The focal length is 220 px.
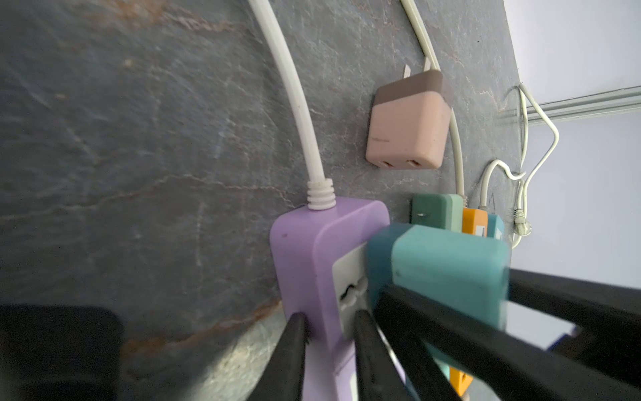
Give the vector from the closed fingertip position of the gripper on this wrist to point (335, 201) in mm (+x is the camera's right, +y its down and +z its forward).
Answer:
(6, -49, 18)

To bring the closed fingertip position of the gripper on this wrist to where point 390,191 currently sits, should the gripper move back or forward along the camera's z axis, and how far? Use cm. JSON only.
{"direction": "forward", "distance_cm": 7.2}

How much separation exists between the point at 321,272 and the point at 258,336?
0.046 meters

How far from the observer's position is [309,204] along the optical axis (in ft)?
0.344

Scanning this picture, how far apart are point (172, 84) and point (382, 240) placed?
0.301ft

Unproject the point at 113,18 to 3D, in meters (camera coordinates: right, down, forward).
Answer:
(-0.061, -0.048, 0.065)

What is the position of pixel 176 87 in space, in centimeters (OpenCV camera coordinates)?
(-5.0, -3.5, 7.6)

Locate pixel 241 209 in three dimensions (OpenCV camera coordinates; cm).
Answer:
(-3.4, 0.5, 9.3)

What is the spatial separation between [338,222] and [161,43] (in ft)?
0.269

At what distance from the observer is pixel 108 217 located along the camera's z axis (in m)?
0.067

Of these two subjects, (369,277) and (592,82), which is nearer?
(369,277)

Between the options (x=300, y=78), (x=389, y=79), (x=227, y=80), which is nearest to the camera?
(x=227, y=80)

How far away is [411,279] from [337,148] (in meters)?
0.075

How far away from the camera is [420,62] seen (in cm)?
18.7

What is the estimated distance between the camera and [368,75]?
0.470 ft

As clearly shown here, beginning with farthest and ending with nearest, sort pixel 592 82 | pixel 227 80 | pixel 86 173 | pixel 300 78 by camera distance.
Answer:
pixel 592 82
pixel 300 78
pixel 227 80
pixel 86 173

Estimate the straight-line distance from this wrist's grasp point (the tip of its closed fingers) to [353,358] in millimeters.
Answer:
19

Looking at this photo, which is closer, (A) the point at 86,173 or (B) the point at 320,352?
(A) the point at 86,173

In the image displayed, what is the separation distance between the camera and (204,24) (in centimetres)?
8.1

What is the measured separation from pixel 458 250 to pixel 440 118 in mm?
74

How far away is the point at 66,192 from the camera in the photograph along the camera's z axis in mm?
61

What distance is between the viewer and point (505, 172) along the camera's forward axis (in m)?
0.430

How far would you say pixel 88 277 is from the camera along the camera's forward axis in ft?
0.211

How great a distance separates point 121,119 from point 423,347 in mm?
118

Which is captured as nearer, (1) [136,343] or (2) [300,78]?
(1) [136,343]

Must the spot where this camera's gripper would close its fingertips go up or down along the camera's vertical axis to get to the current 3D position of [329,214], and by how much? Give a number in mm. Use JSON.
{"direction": "up", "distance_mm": 44}

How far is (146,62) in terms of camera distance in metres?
0.071
